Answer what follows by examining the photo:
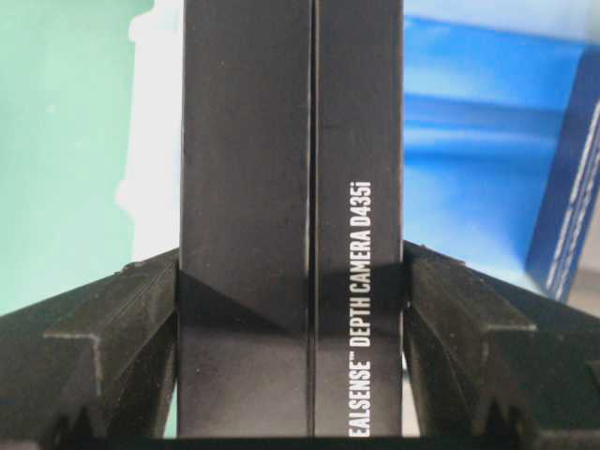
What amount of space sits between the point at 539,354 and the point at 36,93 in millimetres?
414

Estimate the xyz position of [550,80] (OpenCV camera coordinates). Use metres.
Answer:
(0.155, -0.094, 0.373)

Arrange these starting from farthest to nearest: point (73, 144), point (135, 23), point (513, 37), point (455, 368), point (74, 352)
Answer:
point (73, 144)
point (513, 37)
point (135, 23)
point (455, 368)
point (74, 352)

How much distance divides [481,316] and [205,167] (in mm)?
69

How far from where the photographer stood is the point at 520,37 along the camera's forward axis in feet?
1.194

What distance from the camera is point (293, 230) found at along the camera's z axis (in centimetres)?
13.6

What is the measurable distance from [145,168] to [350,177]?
0.565 feet

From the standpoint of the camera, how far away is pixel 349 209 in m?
0.138

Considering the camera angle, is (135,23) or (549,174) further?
(549,174)

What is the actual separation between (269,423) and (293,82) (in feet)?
0.257

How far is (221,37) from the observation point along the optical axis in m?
0.137

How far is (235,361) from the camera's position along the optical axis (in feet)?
0.461

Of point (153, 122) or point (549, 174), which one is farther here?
point (549, 174)

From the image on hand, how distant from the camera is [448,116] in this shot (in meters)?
0.380

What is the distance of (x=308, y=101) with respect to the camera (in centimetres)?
13.9

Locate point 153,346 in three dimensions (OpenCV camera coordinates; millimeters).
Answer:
(-30, 23, 127)

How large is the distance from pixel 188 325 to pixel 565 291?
0.244 m

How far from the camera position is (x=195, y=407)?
5.47 inches

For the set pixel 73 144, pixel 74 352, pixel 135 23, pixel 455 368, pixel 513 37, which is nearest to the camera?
pixel 74 352

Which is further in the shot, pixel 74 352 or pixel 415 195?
pixel 415 195

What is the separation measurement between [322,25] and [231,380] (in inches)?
3.29

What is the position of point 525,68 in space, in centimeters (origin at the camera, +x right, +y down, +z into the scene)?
(13.8, -10.0, 36.9)

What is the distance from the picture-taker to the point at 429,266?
12.6 cm
